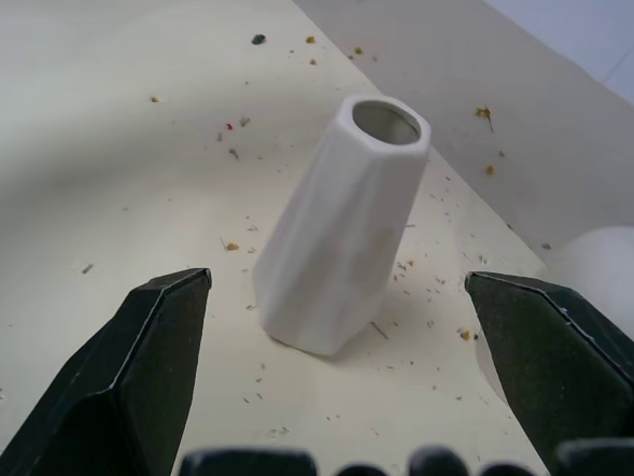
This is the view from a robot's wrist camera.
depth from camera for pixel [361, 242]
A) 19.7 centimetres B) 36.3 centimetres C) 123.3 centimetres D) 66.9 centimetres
A)
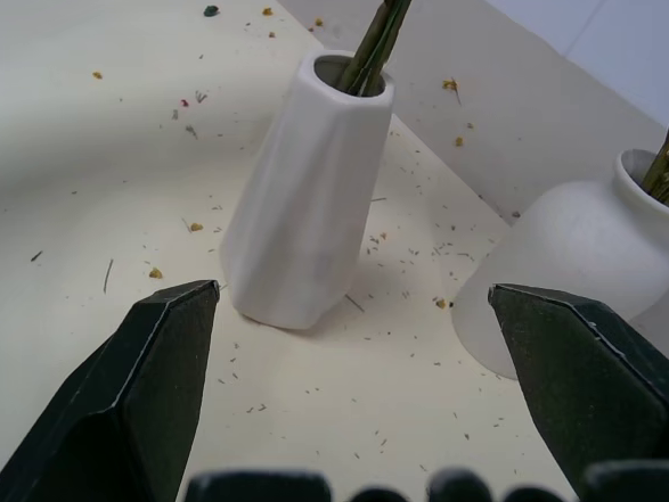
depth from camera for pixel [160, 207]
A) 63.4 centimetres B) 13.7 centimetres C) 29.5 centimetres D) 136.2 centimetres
C)
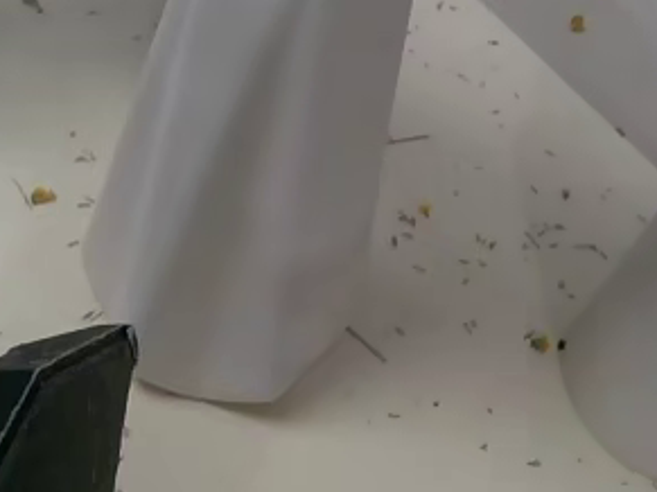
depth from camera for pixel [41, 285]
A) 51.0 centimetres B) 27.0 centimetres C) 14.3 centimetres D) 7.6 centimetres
B)
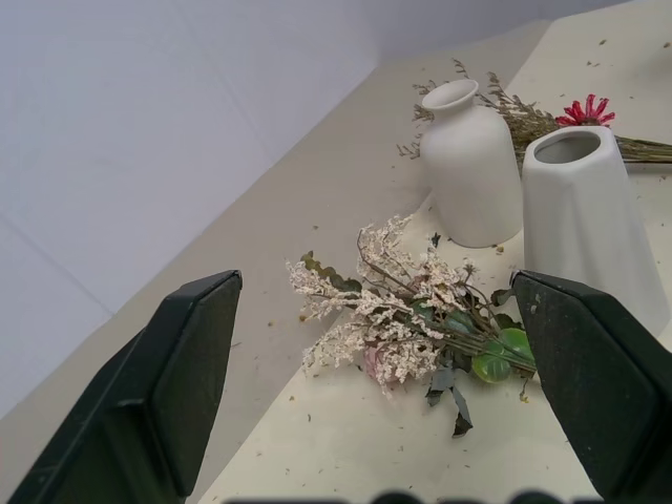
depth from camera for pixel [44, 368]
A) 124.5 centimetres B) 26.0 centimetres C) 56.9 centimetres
C)
